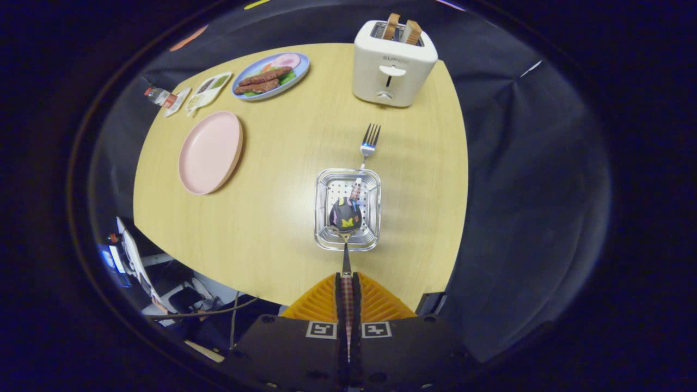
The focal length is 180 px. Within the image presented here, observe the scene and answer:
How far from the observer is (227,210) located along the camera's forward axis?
0.293 m

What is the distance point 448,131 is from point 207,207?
56.0 centimetres

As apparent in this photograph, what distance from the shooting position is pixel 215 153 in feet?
0.938

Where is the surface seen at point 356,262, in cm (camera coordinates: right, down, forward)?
(0.6, 13.0, 29.7)

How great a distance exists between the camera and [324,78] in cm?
30.6

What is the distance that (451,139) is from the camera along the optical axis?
30.9 centimetres

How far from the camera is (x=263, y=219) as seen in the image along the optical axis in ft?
0.986

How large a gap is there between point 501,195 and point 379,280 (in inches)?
18.25

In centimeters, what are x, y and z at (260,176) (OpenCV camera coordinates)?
(-17.7, -5.2, 30.0)

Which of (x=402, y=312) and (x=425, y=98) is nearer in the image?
(x=402, y=312)

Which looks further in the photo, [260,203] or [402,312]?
[260,203]

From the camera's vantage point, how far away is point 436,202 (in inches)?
12.03

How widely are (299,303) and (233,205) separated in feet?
0.987

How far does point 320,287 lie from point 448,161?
334 millimetres

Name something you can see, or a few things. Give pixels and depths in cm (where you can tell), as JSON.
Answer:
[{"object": "toaster", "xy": [393, 62]}, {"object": "fork", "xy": [368, 146], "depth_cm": 29.7}, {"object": "wire holder", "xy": [370, 218]}, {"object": "desk", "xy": [288, 228], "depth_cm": 30.4}, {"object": "pink plate", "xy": [210, 152], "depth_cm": 28.4}]

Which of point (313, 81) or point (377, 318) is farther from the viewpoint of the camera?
point (313, 81)

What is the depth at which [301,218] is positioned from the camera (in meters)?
0.306

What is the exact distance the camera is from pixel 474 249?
371 millimetres
